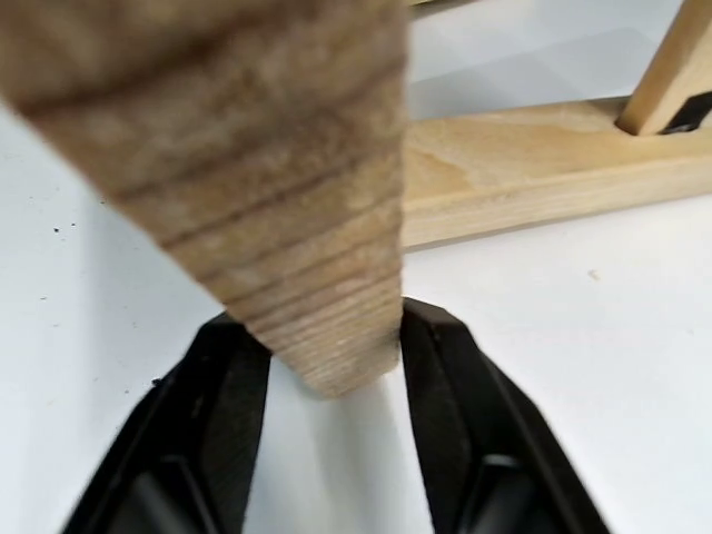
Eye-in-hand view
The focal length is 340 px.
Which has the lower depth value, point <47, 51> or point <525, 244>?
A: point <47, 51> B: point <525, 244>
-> A: point <47, 51>
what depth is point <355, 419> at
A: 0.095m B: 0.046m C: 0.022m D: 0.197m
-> A: 0.095m
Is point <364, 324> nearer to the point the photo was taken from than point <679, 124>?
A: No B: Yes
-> B: Yes
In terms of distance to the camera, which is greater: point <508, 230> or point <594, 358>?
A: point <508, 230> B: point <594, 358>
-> A: point <508, 230>
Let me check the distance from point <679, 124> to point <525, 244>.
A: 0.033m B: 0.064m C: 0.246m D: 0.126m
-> B: 0.064m
